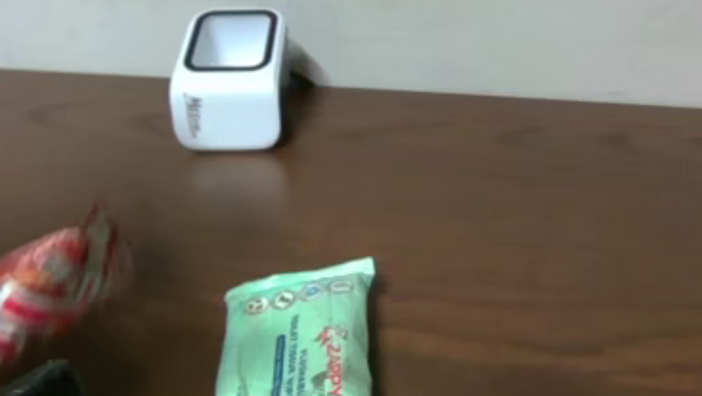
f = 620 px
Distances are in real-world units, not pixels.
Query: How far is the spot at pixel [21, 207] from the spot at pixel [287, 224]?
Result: About 200 millimeters, straight-line.
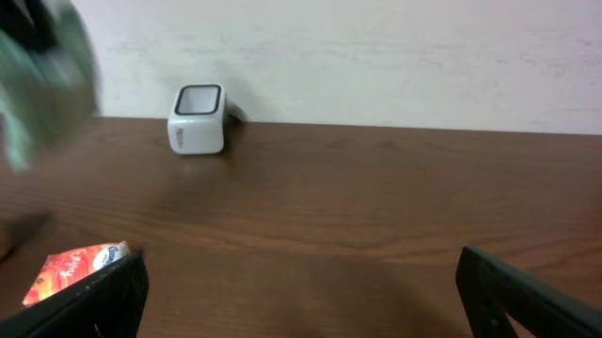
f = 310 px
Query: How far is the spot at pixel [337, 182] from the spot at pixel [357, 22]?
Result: About 278 millimeters, straight-line.
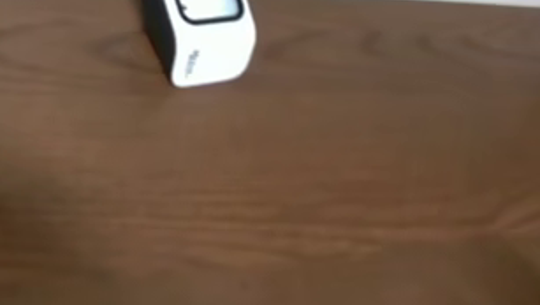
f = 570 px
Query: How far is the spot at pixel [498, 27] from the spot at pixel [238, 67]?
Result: About 437 millimeters, straight-line.
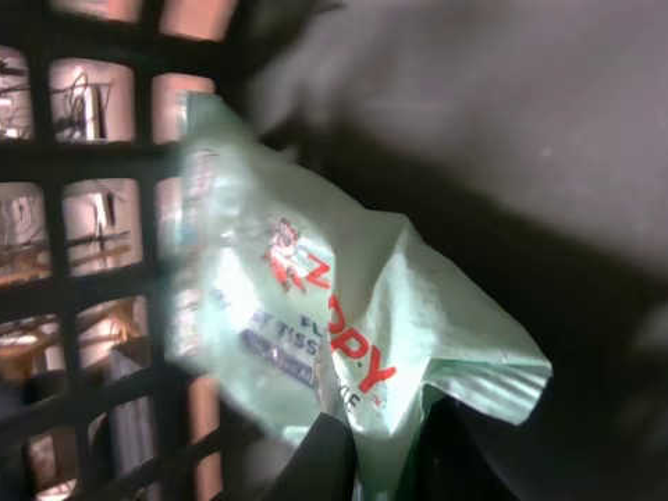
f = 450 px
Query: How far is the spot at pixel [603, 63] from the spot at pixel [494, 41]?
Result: About 23 millimeters, straight-line.
